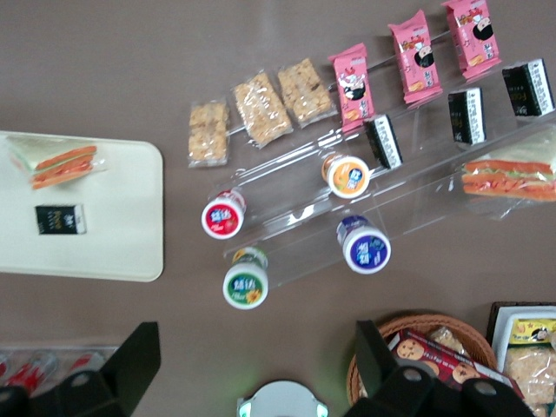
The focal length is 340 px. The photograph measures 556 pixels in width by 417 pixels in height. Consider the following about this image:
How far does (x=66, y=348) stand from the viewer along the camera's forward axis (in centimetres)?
68.7

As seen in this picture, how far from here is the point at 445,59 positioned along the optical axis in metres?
0.564

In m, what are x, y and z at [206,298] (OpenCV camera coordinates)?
(-0.151, 0.178, 0.667)

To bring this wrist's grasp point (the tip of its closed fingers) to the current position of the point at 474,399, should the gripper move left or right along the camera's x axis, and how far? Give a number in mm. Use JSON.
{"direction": "right", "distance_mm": 60}

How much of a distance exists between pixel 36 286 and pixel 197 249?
1.088 ft

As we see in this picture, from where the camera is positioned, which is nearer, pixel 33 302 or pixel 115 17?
pixel 115 17

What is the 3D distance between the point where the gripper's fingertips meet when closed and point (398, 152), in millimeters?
377

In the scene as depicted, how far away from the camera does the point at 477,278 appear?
2.172ft

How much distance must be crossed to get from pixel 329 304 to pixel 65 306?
53.1 cm

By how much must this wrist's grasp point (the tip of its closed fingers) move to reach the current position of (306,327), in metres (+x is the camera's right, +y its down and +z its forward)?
(0.059, 0.188, 0.528)

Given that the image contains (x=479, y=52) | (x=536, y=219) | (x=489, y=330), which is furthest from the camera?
(x=489, y=330)

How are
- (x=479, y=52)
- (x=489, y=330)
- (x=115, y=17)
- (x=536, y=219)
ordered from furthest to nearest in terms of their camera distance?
(x=489, y=330), (x=536, y=219), (x=115, y=17), (x=479, y=52)

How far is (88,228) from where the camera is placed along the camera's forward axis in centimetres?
62.9

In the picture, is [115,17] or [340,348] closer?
[115,17]

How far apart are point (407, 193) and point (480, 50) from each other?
0.825 ft

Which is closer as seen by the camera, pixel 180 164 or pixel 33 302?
pixel 180 164

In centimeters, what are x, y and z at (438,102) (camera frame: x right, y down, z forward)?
(27.4, -18.8, 58.3)

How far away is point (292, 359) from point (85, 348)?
429mm

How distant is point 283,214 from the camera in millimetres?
624

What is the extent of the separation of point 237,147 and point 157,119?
0.148m

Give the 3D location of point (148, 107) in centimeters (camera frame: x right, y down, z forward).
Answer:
(-23.3, -17.8, 58.3)

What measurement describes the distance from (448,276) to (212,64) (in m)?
0.596

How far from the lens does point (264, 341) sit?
690 mm

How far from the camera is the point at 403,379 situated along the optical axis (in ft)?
0.306

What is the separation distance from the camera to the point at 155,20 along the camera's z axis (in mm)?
551

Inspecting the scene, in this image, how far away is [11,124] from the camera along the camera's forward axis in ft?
1.924

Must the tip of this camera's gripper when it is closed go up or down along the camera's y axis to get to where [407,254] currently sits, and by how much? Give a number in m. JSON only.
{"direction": "down", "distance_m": 0.034}
